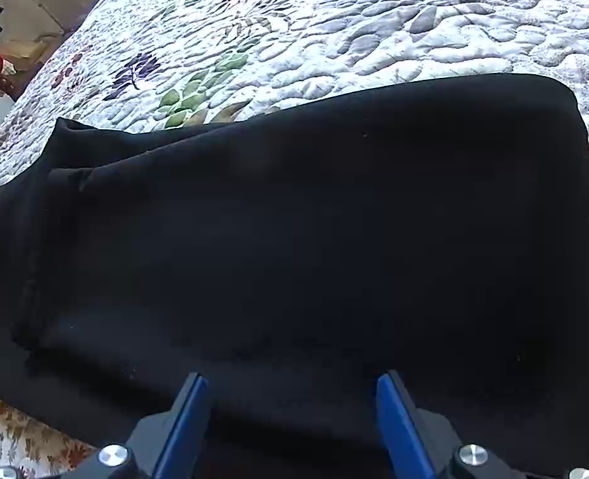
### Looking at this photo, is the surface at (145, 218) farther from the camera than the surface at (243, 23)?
no

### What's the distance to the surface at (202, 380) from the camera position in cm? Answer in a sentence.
The camera is separated from the surface at (202, 380) by 10.7 centimetres.

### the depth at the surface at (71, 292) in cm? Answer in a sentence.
The range from the camera to the surface at (71, 292) is 19.1 centimetres.

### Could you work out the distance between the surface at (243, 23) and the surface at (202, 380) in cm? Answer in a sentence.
The surface at (243, 23) and the surface at (202, 380) are 31.0 centimetres apart.

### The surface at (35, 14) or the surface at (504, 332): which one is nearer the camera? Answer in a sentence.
Of the surface at (35, 14) and the surface at (504, 332), the camera is closer to the surface at (504, 332).

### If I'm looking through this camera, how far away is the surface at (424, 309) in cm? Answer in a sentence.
The camera sees the surface at (424, 309) at a depth of 11.7 centimetres.

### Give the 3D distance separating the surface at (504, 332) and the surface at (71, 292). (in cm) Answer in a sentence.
Going straight from the surface at (504, 332) to the surface at (71, 292) covers 20.9 centimetres.

